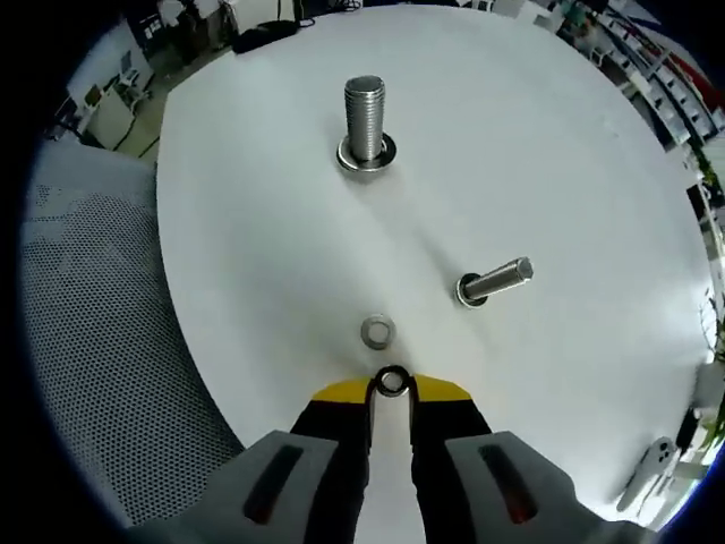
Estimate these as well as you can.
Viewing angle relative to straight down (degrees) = 13
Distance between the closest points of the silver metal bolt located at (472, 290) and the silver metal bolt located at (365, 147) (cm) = 8
